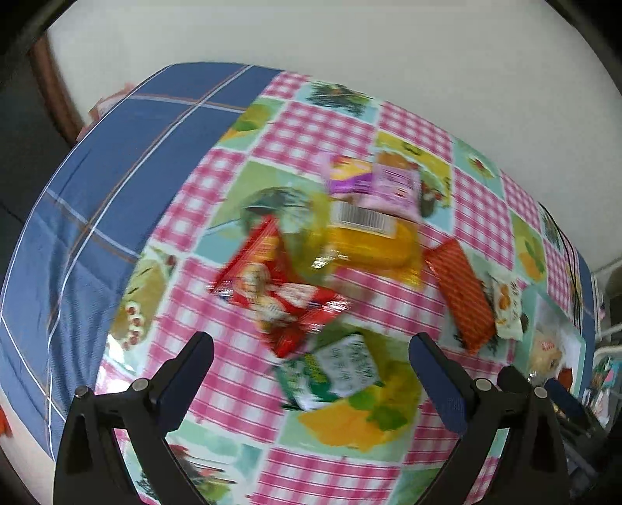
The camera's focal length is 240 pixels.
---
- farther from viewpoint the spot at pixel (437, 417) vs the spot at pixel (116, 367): The spot at pixel (437, 417)
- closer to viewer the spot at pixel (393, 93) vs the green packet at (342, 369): The green packet at (342, 369)
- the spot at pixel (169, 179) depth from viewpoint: 21.0 cm
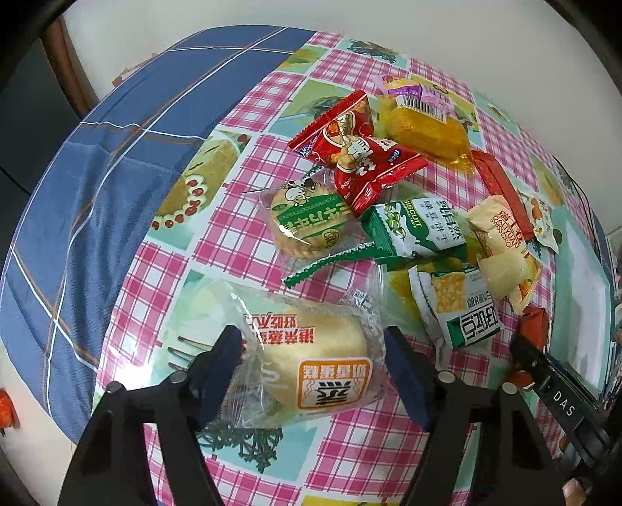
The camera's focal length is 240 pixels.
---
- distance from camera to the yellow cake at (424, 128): 16.6 cm
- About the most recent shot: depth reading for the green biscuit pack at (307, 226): 13.8 cm
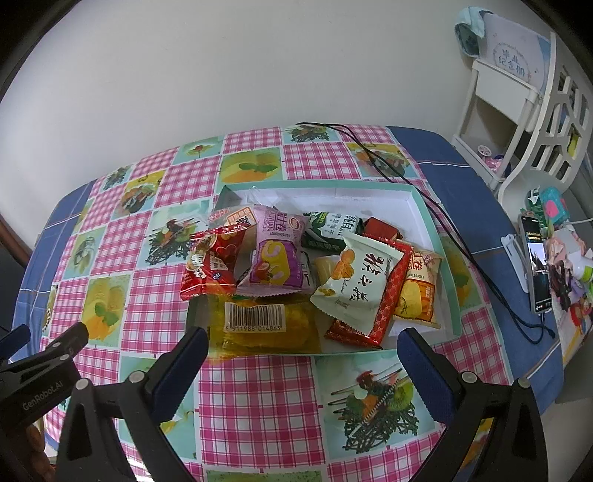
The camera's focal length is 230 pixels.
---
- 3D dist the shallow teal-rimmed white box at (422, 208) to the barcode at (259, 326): 26.8 cm
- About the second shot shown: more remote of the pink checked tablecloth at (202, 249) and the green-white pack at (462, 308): The pink checked tablecloth
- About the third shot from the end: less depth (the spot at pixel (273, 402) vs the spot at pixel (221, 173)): The spot at pixel (273, 402)
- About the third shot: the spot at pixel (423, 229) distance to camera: 28.3 cm
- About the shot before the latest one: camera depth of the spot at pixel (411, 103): 16.2 cm
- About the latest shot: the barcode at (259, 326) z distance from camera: 17.2 cm
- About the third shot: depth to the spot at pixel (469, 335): 21.2 cm
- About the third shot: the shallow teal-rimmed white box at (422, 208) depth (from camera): 28.8 cm
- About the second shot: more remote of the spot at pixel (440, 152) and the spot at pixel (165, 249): The spot at pixel (440, 152)
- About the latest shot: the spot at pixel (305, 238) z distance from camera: 26.4 cm
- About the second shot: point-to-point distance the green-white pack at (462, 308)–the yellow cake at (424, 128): 15.1 cm
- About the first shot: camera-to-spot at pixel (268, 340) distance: 15.7 cm
